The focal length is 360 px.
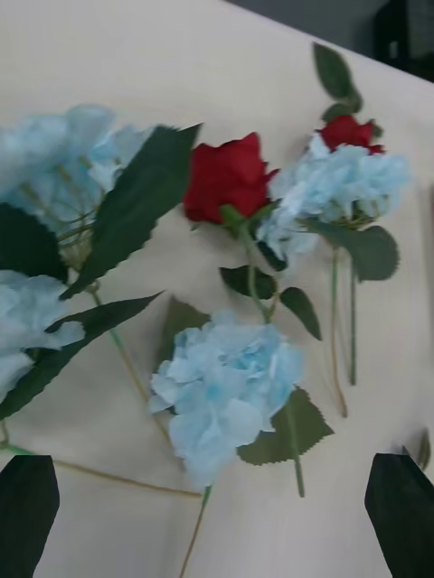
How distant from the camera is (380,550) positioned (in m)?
0.45

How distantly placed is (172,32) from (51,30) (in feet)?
0.37

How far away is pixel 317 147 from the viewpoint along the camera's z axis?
0.29 m

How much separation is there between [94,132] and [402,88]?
57.3 centimetres

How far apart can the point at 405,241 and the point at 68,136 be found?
1.666ft

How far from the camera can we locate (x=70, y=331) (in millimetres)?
193

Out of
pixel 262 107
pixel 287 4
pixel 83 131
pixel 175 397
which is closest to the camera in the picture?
pixel 83 131

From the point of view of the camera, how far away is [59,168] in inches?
7.04

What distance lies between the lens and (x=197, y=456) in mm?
219

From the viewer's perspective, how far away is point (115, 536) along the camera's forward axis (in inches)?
10.63

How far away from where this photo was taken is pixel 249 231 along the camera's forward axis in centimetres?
30.2

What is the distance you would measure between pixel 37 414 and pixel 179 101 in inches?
11.41

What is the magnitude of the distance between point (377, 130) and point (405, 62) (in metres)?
1.78

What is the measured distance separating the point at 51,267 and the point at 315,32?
2.00 m

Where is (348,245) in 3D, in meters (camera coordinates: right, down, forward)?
(0.102, -0.034, 0.269)

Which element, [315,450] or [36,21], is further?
[315,450]

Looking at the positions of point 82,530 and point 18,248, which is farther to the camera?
point 82,530

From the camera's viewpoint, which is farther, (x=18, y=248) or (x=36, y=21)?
(x=36, y=21)

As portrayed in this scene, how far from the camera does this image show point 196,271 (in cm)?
32.6

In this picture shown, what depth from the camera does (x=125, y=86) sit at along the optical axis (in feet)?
0.98

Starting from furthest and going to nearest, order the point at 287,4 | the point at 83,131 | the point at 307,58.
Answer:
the point at 287,4 → the point at 307,58 → the point at 83,131

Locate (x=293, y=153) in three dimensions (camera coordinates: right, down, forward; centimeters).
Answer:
(9.1, -15.7, 40.8)

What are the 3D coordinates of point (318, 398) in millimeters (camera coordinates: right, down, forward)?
(119, 126, 405)
